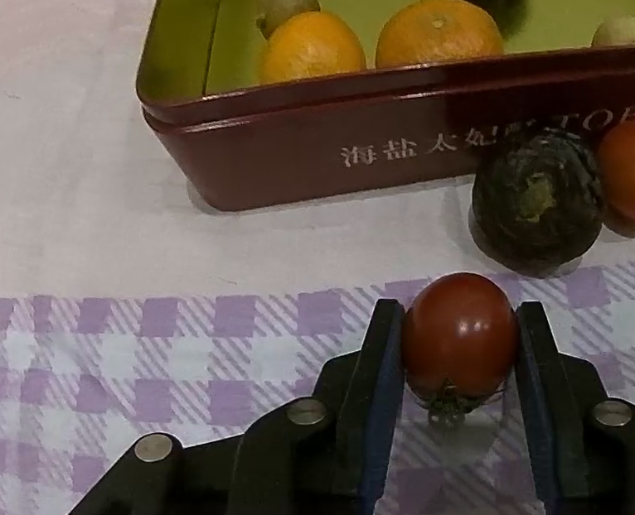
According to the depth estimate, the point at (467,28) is 136 mm from the camera.
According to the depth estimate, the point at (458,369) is 105 mm from the camera.
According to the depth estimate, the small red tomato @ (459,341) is 104 mm from the camera.
